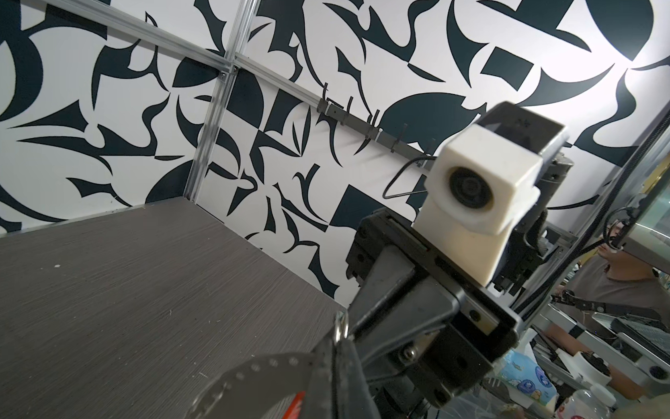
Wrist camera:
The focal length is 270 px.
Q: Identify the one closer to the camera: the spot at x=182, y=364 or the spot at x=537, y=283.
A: spot at x=182, y=364
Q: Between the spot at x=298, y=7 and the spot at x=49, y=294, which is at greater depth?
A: spot at x=298, y=7
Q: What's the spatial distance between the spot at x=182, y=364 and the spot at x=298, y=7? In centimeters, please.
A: 82.7
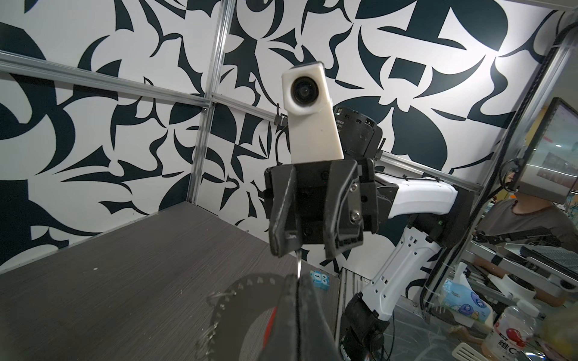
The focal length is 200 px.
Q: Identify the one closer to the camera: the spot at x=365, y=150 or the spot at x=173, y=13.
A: spot at x=365, y=150
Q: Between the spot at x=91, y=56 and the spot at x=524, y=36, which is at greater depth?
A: spot at x=524, y=36
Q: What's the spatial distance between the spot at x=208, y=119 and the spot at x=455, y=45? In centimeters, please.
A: 90.1
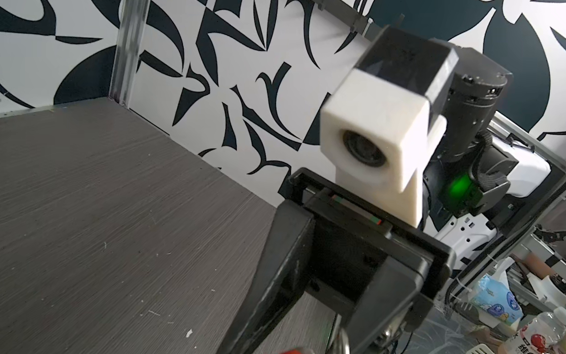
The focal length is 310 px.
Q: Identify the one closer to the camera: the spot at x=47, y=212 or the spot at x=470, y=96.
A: spot at x=470, y=96
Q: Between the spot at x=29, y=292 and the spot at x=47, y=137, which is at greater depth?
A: spot at x=47, y=137
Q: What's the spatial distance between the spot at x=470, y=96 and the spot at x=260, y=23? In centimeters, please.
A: 65.6
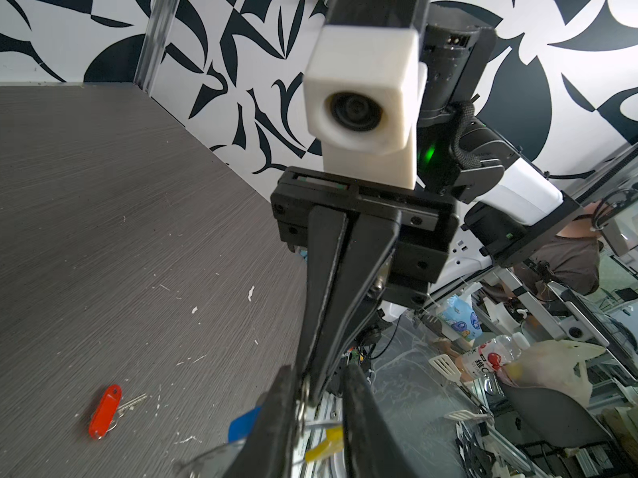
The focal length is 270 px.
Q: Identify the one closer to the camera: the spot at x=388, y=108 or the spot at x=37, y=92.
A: spot at x=388, y=108
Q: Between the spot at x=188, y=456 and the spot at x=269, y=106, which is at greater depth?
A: spot at x=269, y=106
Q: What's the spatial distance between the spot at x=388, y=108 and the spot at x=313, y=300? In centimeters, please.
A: 7.8
